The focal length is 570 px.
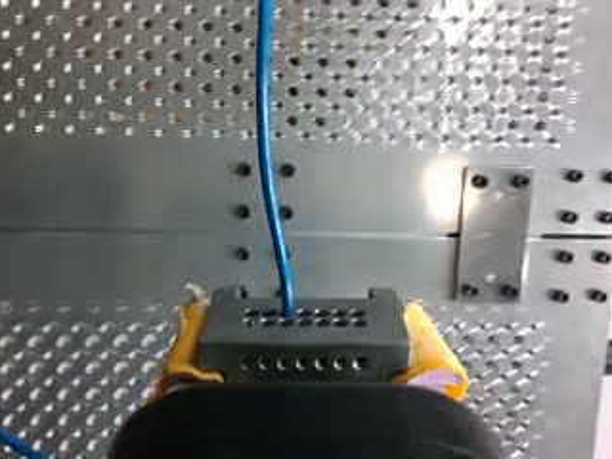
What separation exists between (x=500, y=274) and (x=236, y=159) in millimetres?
212

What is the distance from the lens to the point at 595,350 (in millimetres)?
451

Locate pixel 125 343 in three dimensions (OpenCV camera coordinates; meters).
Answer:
(-0.132, 0.083, 0.417)

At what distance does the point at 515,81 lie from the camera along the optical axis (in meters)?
0.42

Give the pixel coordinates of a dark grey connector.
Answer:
(305, 316)

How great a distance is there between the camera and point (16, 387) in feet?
1.36

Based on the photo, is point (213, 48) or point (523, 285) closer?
point (213, 48)

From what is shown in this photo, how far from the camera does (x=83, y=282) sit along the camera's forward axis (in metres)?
0.41

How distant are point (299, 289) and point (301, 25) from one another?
7.29 inches

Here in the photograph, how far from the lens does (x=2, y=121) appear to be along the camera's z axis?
1.275 ft

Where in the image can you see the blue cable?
[266, 163]

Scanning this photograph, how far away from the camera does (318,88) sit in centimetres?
40.5

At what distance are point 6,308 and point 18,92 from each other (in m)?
0.15

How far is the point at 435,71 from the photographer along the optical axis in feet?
1.35

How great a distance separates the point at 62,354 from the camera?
1.355 feet

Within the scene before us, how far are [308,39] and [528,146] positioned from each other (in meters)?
0.18

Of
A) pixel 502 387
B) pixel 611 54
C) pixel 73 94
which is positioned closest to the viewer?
pixel 73 94

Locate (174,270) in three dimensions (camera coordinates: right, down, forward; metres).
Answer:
(-0.095, 0.030, 0.413)

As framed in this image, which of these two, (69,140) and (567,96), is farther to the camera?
(567,96)
